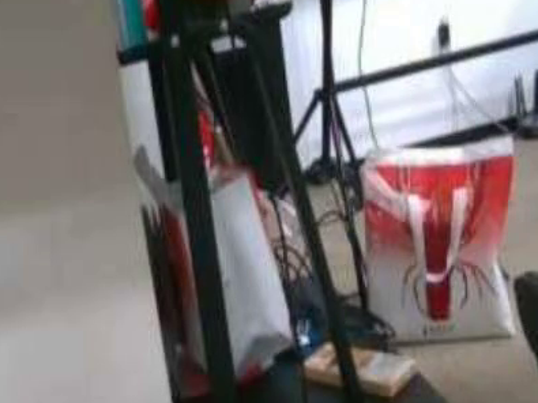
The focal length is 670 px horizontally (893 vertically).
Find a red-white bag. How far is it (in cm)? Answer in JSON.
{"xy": [437, 202], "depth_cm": 134.4}
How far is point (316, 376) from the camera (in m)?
1.193
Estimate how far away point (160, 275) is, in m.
1.208
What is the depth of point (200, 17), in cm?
97.9
